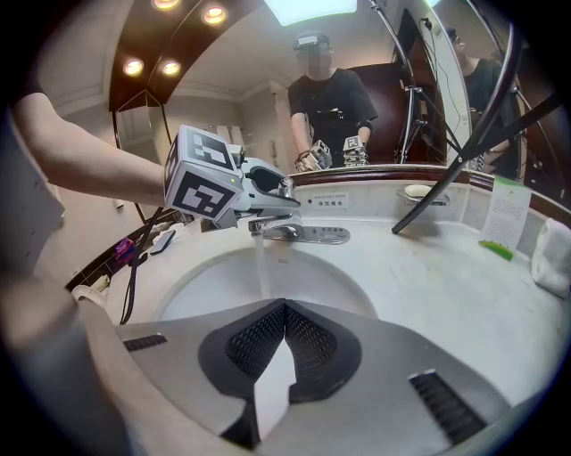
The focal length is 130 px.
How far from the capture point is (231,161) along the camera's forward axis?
0.135 m

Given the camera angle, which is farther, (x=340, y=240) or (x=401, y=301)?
(x=340, y=240)

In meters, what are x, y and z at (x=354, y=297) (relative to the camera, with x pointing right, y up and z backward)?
(0.096, -0.095, -0.168)

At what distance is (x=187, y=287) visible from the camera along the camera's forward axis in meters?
0.267

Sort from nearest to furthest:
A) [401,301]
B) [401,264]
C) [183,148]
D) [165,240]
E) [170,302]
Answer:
[183,148] < [401,301] < [401,264] < [170,302] < [165,240]

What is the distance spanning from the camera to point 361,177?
278 mm

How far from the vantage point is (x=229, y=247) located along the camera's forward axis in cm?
36.8

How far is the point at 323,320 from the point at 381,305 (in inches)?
5.29

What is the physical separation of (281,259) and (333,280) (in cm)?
11.5

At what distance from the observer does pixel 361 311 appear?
0.486ft

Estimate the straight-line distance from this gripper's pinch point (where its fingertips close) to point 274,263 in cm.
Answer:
17.1

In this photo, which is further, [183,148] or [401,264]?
[401,264]

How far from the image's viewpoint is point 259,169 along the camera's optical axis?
20.9cm

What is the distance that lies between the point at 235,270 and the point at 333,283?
20.5 centimetres

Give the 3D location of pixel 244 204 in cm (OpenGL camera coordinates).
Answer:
(-5.2, 3.3, -16.2)

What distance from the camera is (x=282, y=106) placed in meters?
1.393

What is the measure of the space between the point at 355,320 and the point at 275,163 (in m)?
2.054

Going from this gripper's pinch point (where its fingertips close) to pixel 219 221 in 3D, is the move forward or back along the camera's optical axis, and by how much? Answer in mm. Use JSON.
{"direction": "forward", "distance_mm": 60}

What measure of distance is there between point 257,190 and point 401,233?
303mm

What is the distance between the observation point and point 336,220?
1.175 ft

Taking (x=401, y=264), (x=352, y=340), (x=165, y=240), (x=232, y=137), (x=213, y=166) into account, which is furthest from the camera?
(x=232, y=137)

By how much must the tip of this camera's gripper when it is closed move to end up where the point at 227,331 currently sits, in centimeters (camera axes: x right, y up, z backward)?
(-2.2, 0.4, 5.3)

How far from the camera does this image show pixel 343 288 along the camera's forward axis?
18.9 cm

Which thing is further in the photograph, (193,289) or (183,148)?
(193,289)

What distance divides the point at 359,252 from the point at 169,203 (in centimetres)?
29.1

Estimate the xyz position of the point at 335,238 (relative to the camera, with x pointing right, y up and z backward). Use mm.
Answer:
(105, -16, -285)

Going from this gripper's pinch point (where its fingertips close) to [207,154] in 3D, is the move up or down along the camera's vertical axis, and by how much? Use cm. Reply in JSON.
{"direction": "up", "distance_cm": 12.7}
